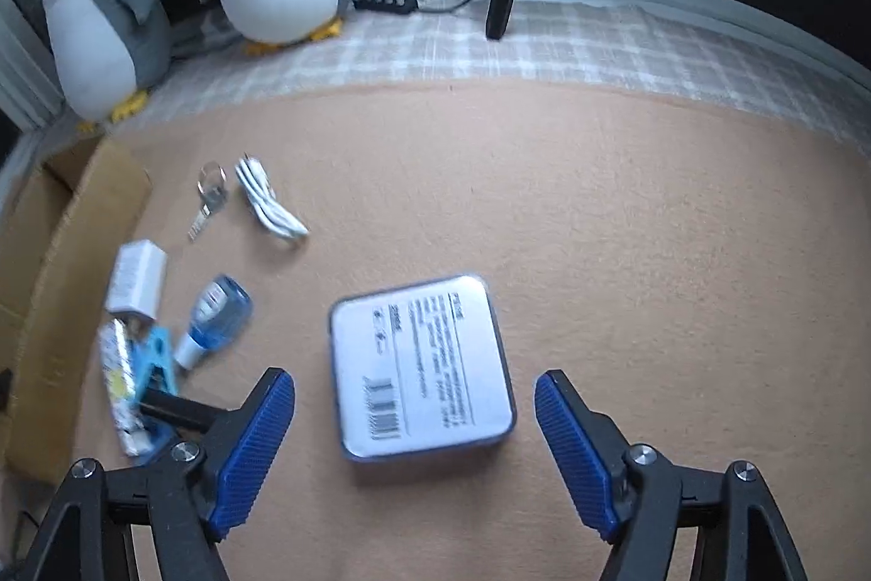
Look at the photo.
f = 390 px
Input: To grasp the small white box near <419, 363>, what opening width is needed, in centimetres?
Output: 6.6 centimetres
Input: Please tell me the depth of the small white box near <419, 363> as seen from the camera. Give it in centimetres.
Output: 14.6 centimetres
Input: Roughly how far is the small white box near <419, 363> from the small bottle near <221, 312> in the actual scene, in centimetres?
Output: 11.0 centimetres
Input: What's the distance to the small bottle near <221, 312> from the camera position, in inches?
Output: 7.2 inches
